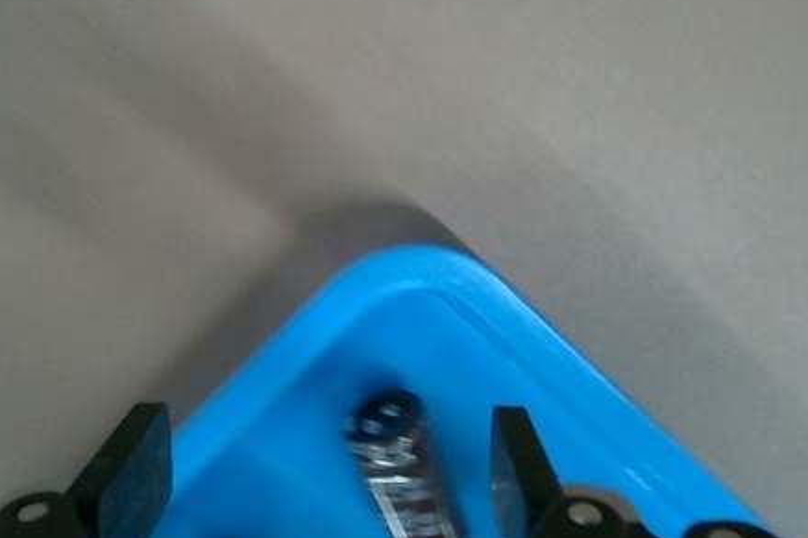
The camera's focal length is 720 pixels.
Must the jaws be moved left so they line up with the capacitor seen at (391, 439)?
No.

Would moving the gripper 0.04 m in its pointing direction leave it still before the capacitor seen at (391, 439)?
Yes.

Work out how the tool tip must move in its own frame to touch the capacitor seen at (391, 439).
Right: 0.016 m, then down: 0.031 m, then forward: 0.079 m.

